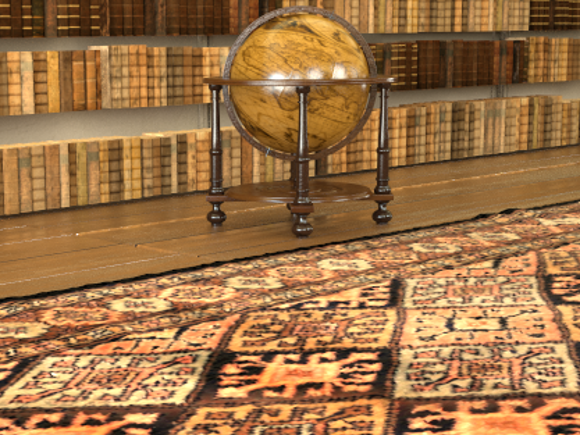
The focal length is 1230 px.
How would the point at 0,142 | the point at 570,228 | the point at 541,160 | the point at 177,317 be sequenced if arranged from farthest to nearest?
the point at 541,160, the point at 0,142, the point at 570,228, the point at 177,317

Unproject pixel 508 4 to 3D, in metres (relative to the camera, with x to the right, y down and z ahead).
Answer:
(2.29, -2.25, 13.47)

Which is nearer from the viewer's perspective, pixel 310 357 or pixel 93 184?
pixel 310 357

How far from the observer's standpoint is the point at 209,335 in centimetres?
511

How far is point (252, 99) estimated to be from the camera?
7.89 meters

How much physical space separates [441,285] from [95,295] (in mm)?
1710

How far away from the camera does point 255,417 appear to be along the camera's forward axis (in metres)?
4.02

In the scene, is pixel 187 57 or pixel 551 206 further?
pixel 187 57

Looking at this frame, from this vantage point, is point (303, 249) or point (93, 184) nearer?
point (303, 249)

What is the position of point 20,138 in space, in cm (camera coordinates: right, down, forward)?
(-216, -64, 974)

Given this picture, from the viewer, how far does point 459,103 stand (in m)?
12.3

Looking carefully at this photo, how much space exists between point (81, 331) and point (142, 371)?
28.2 inches

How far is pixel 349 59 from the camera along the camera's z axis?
7.91 metres

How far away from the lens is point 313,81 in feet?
24.9

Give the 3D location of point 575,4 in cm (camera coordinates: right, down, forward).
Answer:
(318, -239, 1437)

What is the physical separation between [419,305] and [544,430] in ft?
6.04

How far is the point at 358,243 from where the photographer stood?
7.37 metres

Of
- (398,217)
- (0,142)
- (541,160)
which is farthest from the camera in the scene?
(541,160)

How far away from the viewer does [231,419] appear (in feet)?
13.1

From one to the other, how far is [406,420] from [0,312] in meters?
2.27

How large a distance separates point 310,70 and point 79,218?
6.64ft

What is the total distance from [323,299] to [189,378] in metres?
1.50

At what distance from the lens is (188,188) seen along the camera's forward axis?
983cm
